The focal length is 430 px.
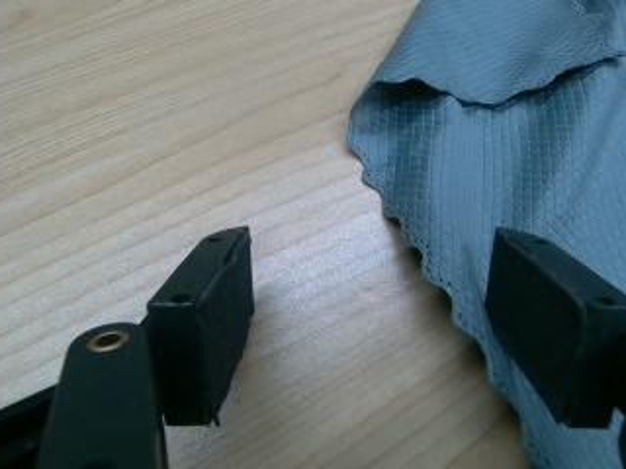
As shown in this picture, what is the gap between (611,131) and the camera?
120 millimetres

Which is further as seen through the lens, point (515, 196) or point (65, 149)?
point (65, 149)

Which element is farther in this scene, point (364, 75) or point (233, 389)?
point (364, 75)

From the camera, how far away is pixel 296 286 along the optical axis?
0.365 feet

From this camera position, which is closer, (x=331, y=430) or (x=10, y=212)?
(x=331, y=430)

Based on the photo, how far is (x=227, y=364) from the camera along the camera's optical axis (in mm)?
77

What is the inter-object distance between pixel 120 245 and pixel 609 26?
0.598ft

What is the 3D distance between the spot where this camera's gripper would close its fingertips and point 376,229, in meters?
0.012

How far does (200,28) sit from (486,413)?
16.5cm

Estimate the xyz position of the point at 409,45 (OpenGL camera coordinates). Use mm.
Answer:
(31, 59, -132)

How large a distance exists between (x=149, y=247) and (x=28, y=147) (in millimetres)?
59

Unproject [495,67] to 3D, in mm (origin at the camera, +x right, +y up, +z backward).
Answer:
(63, 58, -143)

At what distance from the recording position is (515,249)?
0.081 m

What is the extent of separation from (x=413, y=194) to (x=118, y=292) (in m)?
0.081

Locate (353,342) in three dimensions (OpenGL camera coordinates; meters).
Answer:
(0.010, -0.026, -0.103)

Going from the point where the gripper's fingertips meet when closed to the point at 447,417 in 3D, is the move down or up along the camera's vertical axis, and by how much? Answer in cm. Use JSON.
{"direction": "down", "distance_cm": 3.3}

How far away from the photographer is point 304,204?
4.89 inches

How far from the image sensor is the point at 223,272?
0.075 meters

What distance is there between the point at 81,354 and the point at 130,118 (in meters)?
0.103

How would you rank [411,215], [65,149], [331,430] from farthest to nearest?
1. [65,149]
2. [411,215]
3. [331,430]

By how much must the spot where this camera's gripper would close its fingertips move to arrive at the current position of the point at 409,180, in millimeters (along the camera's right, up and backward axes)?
(13, 23, -6)

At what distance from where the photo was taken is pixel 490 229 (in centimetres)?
10.2

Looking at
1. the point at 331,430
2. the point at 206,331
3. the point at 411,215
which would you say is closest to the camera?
the point at 206,331

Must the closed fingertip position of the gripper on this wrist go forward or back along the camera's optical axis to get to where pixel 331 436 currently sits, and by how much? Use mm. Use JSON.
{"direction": "back", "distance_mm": 20}

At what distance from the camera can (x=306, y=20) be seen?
169 millimetres

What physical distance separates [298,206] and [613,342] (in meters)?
0.083

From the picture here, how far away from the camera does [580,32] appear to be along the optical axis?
15.1 cm
